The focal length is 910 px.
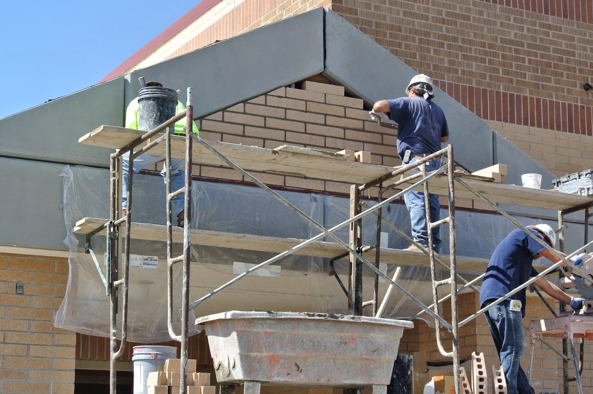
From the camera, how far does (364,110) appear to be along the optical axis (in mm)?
8635

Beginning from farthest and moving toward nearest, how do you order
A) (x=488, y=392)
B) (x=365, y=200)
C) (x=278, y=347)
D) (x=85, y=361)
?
(x=85, y=361), (x=365, y=200), (x=488, y=392), (x=278, y=347)

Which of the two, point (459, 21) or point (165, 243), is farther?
point (459, 21)

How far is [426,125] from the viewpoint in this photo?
7891mm

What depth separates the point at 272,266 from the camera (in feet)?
25.7

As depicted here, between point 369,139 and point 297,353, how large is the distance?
3.29 metres

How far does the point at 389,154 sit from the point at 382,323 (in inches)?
116

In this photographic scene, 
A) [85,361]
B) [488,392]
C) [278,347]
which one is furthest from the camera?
[85,361]

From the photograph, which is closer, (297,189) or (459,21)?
(297,189)

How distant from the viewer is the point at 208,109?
25.3 feet

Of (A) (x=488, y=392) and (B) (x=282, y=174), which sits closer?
(A) (x=488, y=392)

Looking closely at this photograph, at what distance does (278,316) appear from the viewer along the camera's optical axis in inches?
224

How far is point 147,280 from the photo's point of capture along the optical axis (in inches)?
293

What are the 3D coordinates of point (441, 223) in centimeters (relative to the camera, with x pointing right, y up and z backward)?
(108, -20, -678)

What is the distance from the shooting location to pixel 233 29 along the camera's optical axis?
12213 millimetres

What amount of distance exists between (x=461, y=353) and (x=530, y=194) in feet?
6.07

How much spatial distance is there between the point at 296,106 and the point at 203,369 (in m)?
3.75

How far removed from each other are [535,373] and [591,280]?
6.21ft

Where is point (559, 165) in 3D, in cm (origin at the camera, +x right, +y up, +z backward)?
(320, 39, -1104)

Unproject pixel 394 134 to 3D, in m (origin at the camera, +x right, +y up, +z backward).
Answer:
(0.95, 0.60, -8.76)

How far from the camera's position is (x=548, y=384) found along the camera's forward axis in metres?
8.90

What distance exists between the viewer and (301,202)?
783 centimetres

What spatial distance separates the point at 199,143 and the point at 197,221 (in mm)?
929
